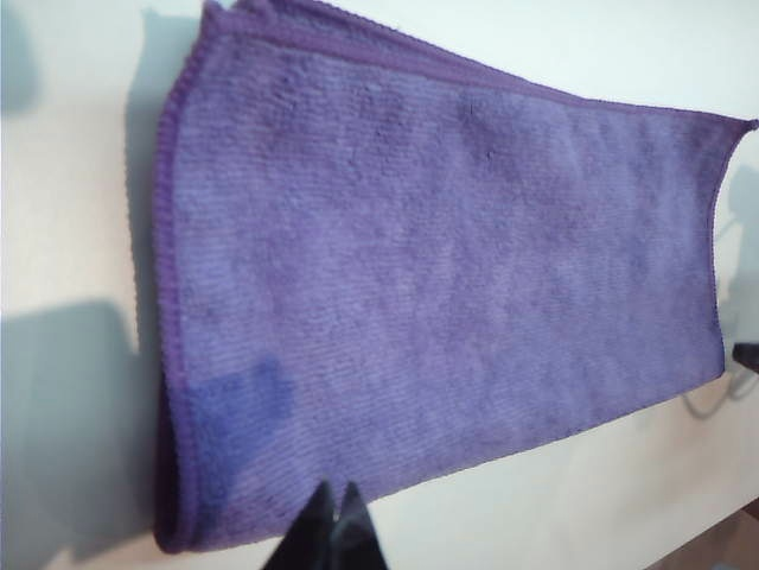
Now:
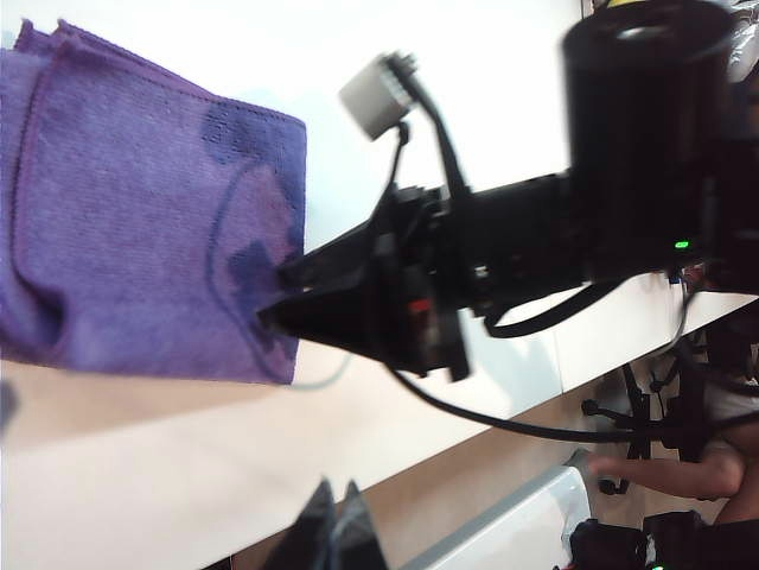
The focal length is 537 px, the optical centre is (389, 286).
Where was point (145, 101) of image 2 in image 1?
[387, 125]
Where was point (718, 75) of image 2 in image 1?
moved
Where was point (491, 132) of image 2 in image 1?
out of view
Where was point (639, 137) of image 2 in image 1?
moved
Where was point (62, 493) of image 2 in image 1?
out of view
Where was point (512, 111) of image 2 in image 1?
out of view
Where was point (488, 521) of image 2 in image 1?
out of view
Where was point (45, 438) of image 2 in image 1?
out of view
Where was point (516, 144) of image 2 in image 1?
out of view
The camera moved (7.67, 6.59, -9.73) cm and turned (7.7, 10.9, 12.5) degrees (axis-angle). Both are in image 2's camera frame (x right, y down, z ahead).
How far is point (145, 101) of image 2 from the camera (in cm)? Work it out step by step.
In image 1: (387, 125)
Lens distortion: small
With the camera's turn undone = (387, 125) rotated by (-7.7, -10.9, -12.5) degrees = (259, 213)
Parallax in x = 259 - 145 = 114 px
Pixels from centre = 259 - 389 = -130 px
Depth = (focal length · move right - pixels from centre · move ahead) / parallax = (537 · 7.67 - (-130) · (-9.73)) / 114 = (4118.79 - 1264.9) / 114 = 2853.89 / 114 = 25.0 cm
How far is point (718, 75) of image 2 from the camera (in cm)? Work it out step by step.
In image 1: it moved, so can't triangulate
Estimated depth ≈ 17.9 cm
